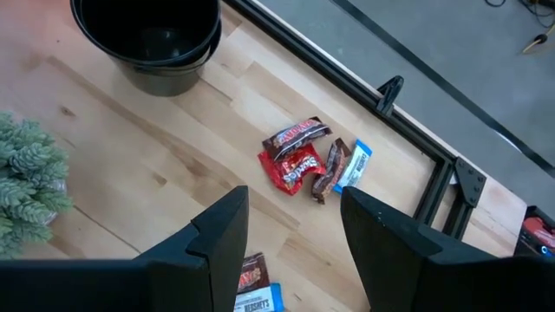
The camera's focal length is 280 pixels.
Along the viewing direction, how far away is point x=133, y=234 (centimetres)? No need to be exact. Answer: around 34 cm
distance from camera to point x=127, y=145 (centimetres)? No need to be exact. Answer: around 36 cm
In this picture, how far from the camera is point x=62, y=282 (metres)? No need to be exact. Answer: around 0.03 m
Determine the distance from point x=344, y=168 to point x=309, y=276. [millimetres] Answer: around 159 mm
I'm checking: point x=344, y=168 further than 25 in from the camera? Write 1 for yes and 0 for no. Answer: 0
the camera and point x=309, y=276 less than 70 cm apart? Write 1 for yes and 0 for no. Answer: 1
